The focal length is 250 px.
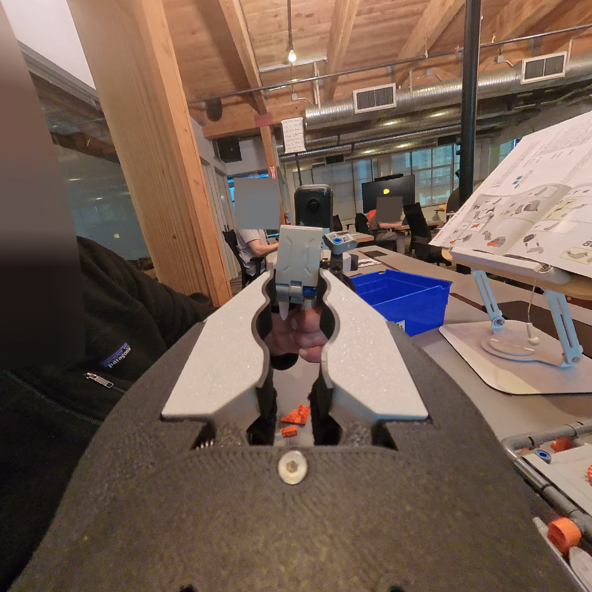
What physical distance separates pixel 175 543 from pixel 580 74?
7.169 meters

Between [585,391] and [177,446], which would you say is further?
[585,391]

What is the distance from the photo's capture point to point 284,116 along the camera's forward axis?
15.655ft

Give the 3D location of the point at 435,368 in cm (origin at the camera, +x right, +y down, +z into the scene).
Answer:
(4.2, 2.2, 7.6)

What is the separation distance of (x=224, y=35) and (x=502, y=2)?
12.263 feet

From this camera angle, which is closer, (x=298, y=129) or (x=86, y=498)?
(x=86, y=498)

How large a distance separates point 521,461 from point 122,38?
1048 mm

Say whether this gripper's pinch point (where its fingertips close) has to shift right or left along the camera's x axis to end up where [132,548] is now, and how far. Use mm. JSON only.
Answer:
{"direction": "left", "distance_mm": 27}

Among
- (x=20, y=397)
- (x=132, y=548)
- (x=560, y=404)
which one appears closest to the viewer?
(x=132, y=548)

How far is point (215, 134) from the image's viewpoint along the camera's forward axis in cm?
479.4

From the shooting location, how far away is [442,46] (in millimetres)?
3758

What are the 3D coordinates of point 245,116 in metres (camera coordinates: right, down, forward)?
(-0.943, -3.379, 4.673)

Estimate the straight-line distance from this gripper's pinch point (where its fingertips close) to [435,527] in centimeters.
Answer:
12.5

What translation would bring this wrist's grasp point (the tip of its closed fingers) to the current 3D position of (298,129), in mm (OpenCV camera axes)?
(27, -1763, 2492)

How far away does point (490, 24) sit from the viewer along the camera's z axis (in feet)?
12.076

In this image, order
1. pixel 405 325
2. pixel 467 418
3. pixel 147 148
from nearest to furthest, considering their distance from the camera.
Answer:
pixel 467 418
pixel 405 325
pixel 147 148

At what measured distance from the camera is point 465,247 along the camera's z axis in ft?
1.515

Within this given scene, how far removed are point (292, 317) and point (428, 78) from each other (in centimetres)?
589.3

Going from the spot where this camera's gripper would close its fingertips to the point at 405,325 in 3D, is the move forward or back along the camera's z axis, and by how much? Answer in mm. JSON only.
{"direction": "forward", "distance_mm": 367}

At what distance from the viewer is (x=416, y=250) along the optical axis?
288.0 cm

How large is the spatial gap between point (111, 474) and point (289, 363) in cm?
33.2

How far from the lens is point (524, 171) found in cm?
46.1

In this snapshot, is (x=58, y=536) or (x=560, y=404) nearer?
(x=58, y=536)

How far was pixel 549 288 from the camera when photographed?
0.307 metres

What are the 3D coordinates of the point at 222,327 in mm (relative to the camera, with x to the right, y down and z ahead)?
(-27, 11, 90)

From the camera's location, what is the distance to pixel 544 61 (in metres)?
3.876

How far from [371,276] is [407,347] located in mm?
644
